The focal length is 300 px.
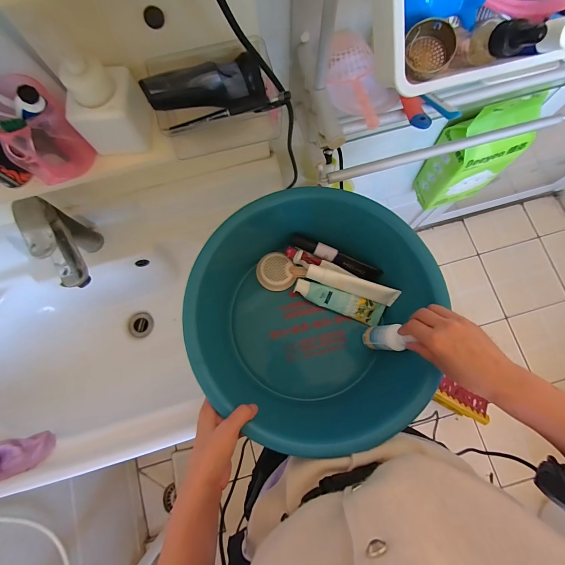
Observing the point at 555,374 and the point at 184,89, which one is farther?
the point at 555,374

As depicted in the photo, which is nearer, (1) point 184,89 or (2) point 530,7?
(2) point 530,7

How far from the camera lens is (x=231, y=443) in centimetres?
35.5

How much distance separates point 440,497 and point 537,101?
73.5 cm

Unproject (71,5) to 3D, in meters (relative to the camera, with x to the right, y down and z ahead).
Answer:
(-0.193, -0.254, 0.276)

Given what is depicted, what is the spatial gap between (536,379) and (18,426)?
85.4 centimetres

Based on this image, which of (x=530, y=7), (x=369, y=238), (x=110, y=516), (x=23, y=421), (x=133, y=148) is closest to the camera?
(x=530, y=7)

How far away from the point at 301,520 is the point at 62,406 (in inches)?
23.97

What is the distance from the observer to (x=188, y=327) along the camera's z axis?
0.408 meters

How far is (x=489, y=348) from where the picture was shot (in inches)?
13.28

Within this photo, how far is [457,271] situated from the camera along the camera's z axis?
143.0 centimetres

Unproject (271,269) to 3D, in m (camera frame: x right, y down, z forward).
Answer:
(-0.021, -0.025, 0.551)

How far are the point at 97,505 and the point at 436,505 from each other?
48.10 inches

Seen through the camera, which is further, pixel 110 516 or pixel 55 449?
pixel 110 516

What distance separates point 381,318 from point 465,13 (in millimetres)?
429

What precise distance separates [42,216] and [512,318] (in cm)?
174.8

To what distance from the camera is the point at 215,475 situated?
33.5 centimetres

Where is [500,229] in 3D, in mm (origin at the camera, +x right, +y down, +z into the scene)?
(1086, -262, 1495)

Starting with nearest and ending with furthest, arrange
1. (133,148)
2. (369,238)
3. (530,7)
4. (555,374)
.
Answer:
(530,7) → (133,148) → (369,238) → (555,374)

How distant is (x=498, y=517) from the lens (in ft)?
0.736

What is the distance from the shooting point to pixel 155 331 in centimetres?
75.4

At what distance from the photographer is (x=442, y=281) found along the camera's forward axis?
0.440m

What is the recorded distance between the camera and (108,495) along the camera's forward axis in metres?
1.078
